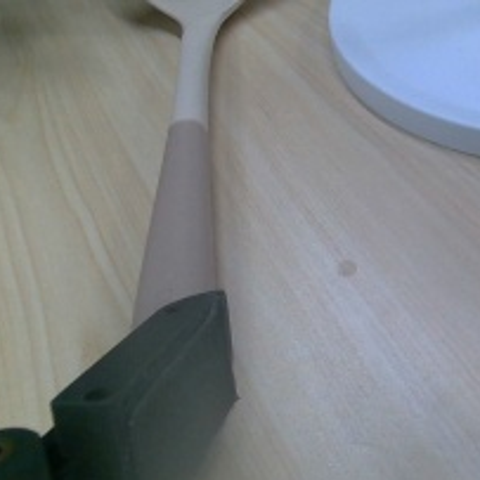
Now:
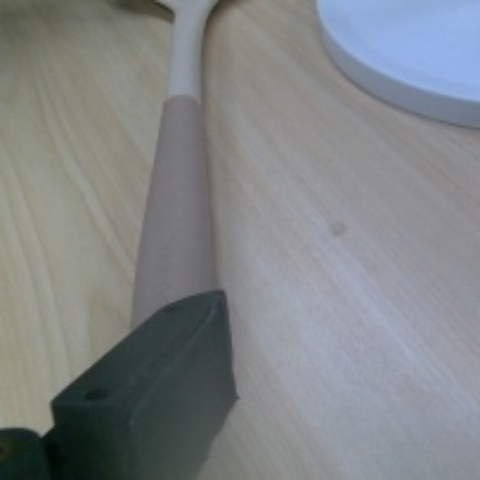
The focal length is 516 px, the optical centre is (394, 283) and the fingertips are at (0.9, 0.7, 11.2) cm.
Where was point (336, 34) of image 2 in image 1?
[350, 56]
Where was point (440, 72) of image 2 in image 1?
[459, 99]
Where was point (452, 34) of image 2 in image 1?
[472, 57]
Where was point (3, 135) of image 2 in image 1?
[2, 157]
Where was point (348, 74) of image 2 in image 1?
[361, 98]
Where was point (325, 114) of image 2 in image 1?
[336, 141]
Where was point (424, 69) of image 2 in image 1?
[442, 96]
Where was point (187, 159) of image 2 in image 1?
[190, 189]
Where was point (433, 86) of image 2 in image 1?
[452, 115]
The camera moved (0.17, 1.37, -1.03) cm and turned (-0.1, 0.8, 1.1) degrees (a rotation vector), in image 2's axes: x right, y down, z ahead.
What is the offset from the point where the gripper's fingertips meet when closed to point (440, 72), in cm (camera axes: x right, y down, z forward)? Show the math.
Match in image 1: (459, 99)
Lens distortion: small
With the camera's turn undone = (459, 99) rotated by (0.1, -0.8, -1.1) degrees = (448, 97)
Shift in y = 97 - 72 = 25 px
Pixels from centre = 97 - 283 = -186 px
Depth = (focal length * move down - pixels from centre * move ahead) / shift = (516 * 1.37 - (-186) * (-1.03)) / 25 = (706.92 - 191.58) / 25 = 515.34 / 25 = 20.6 cm
Right of the camera = (x - centre x) * depth / focal length = (440 - 394) * 20.6 / 516 = 1.8 cm
Down from the camera = (y - centre y) * depth / focal length = (72 - 283) * 20.6 / 516 = -8.4 cm
Offset = (right, down, depth) - fingertips = (1.8, -8.4, 20.6) - (0.9, 0.7, 11.2) = (0.9, -9.1, 9.4) cm
Is that point where the fingertips would close? no
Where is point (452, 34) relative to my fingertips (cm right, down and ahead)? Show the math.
Match in image 1: (472, 57)
Lens distortion: small
With the camera's turn undone = (472, 57) rotated by (0.1, -0.8, -1.1) degrees = (460, 55)
Shift in y = 55 - 34 = 21 px
Pixels from centre = 55 - 283 = -228 px
Depth = (focal length * move down - pixels from centre * move ahead) / shift = (516 * 1.37 - (-228) * (-1.03)) / 21 = (706.92 - 234.84) / 21 = 472.08 / 21 = 22.5 cm
Right of the camera = (x - centre x) * depth / focal length = (452 - 394) * 22.5 / 516 = 2.5 cm
Down from the camera = (y - centre y) * depth / focal length = (34 - 283) * 22.5 / 516 = -10.9 cm
Offset = (right, down, depth) - fingertips = (2.5, -10.9, 22.5) - (0.9, 0.7, 11.2) = (1.6, -11.6, 11.3) cm
Is that point where the fingertips would close? no
